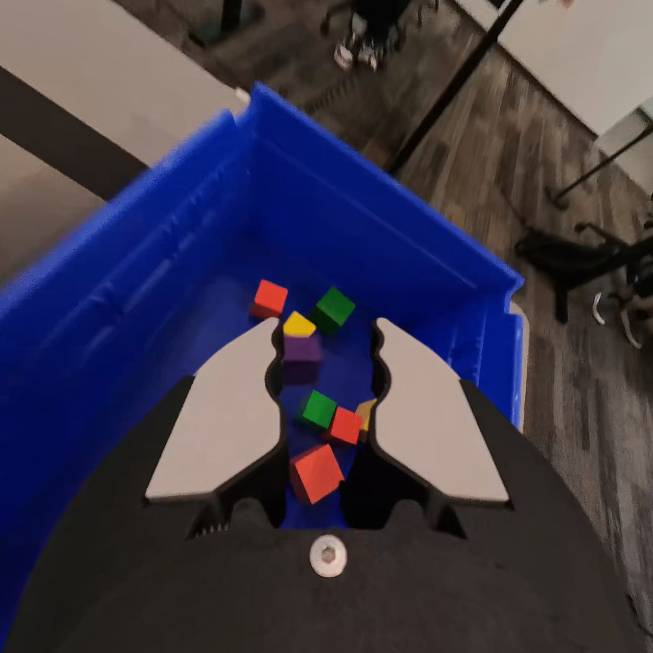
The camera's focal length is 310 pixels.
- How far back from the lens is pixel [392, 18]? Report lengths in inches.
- 68.3in.
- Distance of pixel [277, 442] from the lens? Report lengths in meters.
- 0.071m.
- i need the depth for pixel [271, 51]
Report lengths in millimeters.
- 1639mm.
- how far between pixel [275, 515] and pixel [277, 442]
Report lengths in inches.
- 5.4in.
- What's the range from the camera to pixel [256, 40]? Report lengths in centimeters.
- 162.2cm.
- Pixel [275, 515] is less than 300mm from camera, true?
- Yes.
